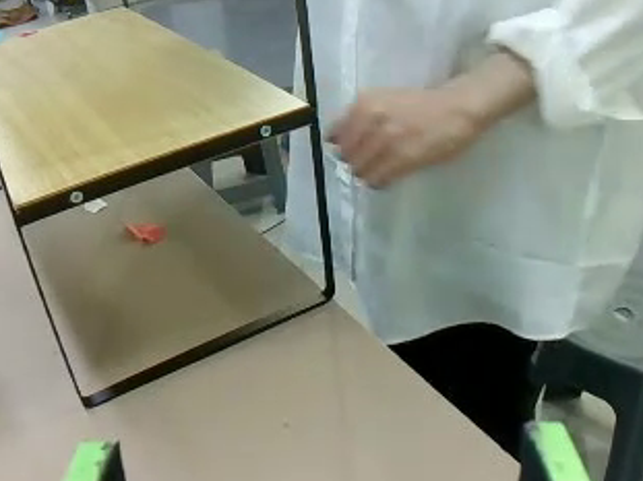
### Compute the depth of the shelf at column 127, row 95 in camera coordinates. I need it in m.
0.54

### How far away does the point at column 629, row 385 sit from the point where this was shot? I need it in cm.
110

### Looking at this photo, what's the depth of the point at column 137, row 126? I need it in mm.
482

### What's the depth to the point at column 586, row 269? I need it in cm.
63

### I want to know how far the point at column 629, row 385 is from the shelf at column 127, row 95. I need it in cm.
91

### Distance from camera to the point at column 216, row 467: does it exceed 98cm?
No

